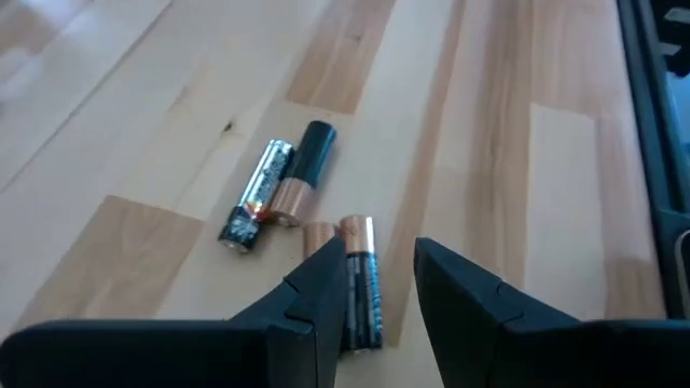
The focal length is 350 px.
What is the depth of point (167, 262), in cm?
13.5
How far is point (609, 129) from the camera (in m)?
0.176
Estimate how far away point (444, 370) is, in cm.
8.3
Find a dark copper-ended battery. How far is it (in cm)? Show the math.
Pixel: (358, 296)
Edges: (357, 215), (365, 349)
Apparent size = √((365 − 357)² + (349 − 215)²) = 134 px
True size ≈ 4.8 cm
Distance = focal length × true size ÷ apparent size = 350 × 4.8 ÷ 134 = 12.5 cm
